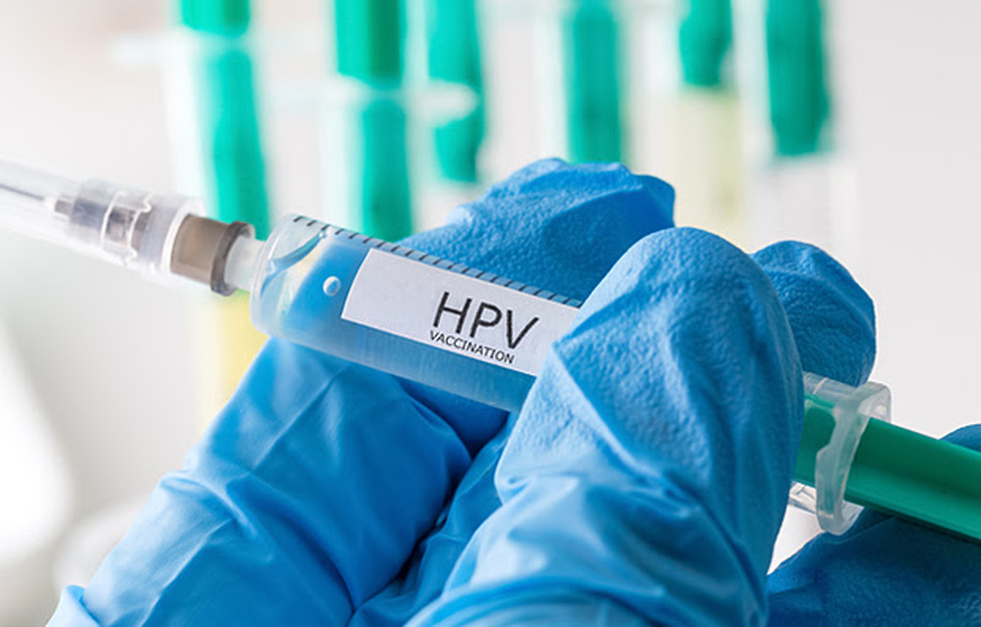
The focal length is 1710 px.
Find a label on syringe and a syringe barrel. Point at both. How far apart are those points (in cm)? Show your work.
Label on syringe: at (456, 311), depth ≈ 18.3 cm
Syringe barrel: at (481, 336), depth ≈ 18.2 cm
Offset in the image plane ≈ 0.4 cm
Depth offset = 18.3 - 18.2 = 0.1 cm
Total distance = sqrt(offset in the image plane^2 + depth offset^2) = sqrt(0.4^2 + 0.1^2) = 0.4 cm
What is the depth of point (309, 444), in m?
0.19
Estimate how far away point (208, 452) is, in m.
0.19
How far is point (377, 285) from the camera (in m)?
0.19
